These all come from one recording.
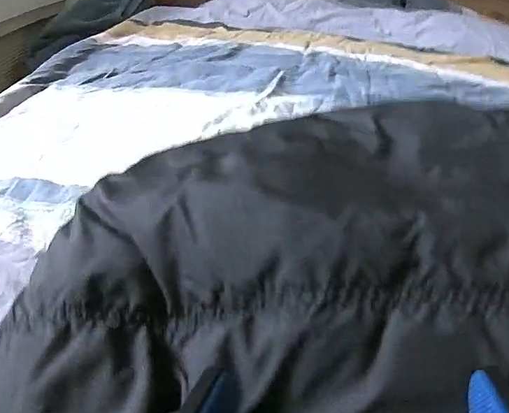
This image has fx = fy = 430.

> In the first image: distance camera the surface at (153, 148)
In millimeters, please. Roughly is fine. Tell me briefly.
Around 552 millimeters.
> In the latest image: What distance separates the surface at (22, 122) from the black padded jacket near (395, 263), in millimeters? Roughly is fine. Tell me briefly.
approx 701 millimeters
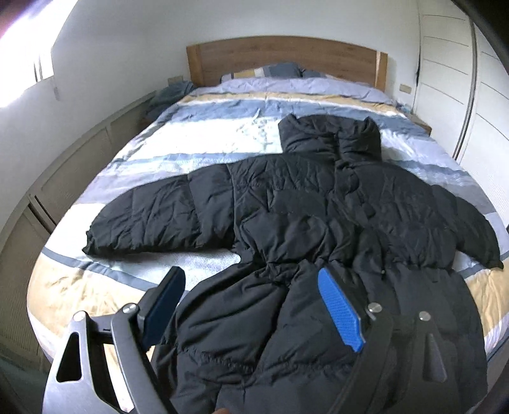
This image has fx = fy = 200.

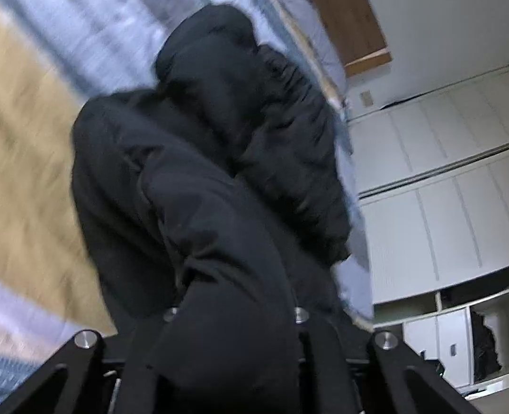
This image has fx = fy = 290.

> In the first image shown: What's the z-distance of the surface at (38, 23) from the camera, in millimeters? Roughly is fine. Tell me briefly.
1536 millimeters from the camera.
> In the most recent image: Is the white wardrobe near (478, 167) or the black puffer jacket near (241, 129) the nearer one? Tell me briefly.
the black puffer jacket
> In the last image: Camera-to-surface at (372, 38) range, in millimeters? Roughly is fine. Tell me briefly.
Looks like 1773 millimeters.
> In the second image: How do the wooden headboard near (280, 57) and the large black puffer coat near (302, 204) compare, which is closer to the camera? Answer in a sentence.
The nearer one is the large black puffer coat.
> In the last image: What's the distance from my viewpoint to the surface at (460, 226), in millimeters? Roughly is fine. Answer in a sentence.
The surface at (460, 226) sits about 1561 millimeters away.
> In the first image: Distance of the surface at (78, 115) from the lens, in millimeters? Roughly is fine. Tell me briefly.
Approximately 664 millimeters.
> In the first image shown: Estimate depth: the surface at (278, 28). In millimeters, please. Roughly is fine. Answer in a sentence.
It's 1233 millimeters away.
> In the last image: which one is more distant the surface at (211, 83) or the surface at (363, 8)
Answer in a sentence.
I'd go with the surface at (363, 8).
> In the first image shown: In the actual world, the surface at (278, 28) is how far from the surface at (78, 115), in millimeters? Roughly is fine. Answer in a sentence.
It comes to 769 millimeters.
